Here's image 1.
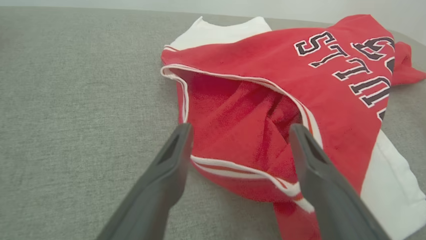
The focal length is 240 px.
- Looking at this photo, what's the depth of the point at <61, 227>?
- 0.144 m.
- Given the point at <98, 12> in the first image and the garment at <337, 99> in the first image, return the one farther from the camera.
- The point at <98, 12> in the first image.
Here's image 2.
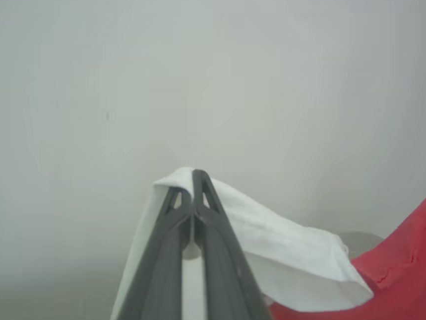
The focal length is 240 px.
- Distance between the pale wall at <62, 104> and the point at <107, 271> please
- 0.363 m.
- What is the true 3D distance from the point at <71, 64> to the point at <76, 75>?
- 0.018 m.
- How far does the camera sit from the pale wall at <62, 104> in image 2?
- 0.389 m.
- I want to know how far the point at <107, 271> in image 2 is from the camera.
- 0.498 m.
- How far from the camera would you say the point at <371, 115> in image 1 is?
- 0.200 m.
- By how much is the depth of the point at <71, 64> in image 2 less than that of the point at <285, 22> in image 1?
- 0.096 m.
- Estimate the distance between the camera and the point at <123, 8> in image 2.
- 0.408 m.
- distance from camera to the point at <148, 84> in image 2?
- 0.457 m.
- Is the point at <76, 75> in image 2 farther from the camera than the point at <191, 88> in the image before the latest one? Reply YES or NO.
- YES.
